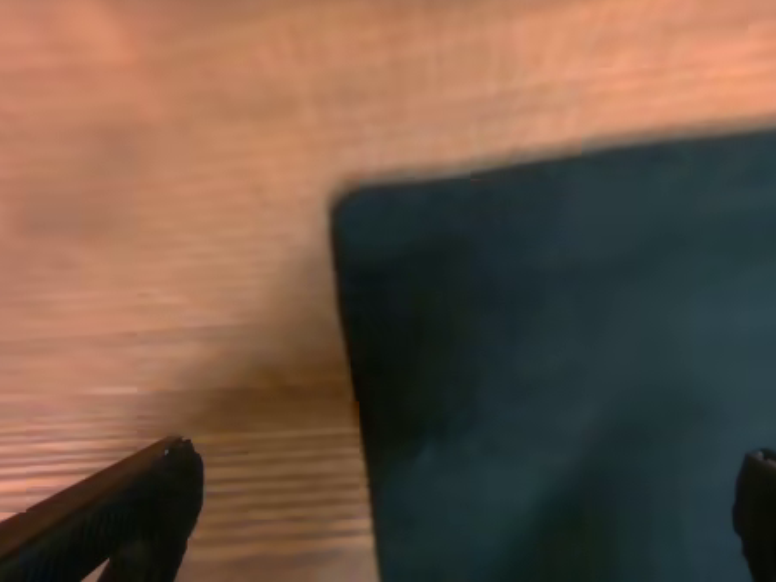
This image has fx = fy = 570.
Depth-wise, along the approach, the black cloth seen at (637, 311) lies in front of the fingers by 67 mm.
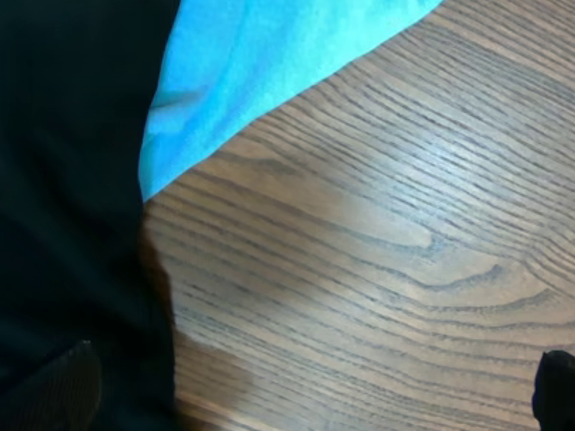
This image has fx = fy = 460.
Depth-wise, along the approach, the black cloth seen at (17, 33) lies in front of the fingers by 124 mm.
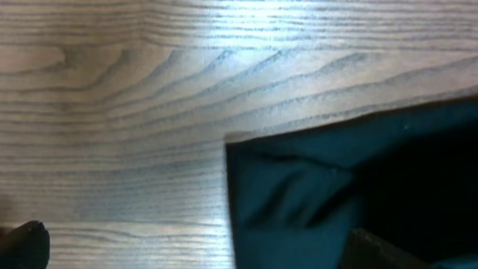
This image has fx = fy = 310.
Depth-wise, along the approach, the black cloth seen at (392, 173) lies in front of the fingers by 114 mm.
